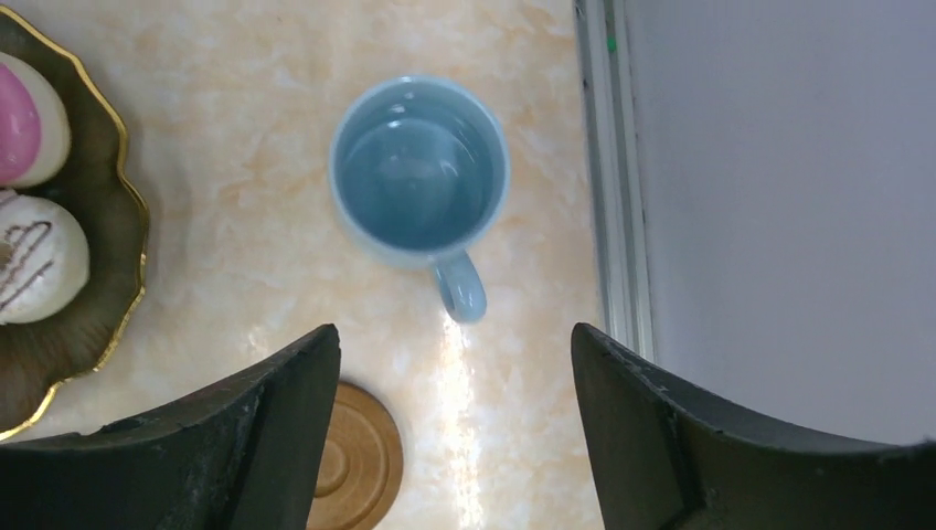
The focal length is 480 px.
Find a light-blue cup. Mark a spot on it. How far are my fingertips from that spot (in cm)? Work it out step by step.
Where the fingertips would meet: at (455, 334), depth ≈ 14.9 cm
Light-blue cup: at (417, 157), depth ≈ 31.7 cm
Ahead = object depth - fingertip depth = 31.7 - 14.9 = 16.8 cm
Right of the fingertips ≈ -3.0 cm
Down from the fingertips ≈ -9.4 cm
Distance = √(ahead² + right² + down²) = √(16.8² + (-3.0)² + (-9.4)²) = 19.5 cm
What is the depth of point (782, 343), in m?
0.263
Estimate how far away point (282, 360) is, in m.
0.109
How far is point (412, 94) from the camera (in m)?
0.247
